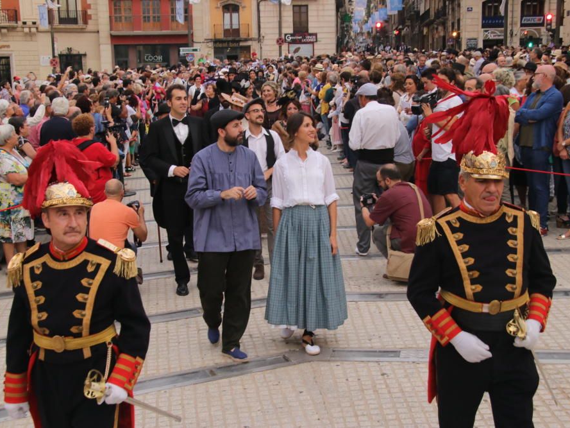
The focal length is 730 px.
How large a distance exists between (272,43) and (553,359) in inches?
2291

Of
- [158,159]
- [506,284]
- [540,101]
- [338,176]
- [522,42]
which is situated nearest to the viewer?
[506,284]

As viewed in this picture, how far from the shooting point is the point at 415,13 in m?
79.7

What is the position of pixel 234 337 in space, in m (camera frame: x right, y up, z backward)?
(-0.41, -1.00, -5.96)

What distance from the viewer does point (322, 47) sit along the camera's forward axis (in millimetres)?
62476

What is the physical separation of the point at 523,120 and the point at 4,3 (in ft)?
166

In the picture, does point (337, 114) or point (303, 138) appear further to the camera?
point (337, 114)

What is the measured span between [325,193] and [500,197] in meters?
2.66

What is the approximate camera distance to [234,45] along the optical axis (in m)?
61.0

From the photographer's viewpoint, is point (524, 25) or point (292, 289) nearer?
point (292, 289)

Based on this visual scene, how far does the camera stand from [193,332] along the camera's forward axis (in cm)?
669

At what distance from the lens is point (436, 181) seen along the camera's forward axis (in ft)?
29.1

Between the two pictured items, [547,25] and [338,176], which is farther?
[547,25]

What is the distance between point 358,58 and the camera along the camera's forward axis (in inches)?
1074

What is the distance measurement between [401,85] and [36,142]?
19.0 feet

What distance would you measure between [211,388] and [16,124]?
5110 mm

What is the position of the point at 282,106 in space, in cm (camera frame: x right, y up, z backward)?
(-4, 151, -1029)

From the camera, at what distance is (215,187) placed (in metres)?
5.97

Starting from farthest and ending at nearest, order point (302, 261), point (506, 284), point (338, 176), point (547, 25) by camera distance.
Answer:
point (547, 25)
point (338, 176)
point (302, 261)
point (506, 284)

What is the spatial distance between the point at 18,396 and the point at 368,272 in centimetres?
529

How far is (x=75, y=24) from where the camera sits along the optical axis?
56825 mm

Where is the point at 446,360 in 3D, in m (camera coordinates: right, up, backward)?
(0.81, -0.73, -3.66)

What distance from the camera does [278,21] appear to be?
60913 millimetres
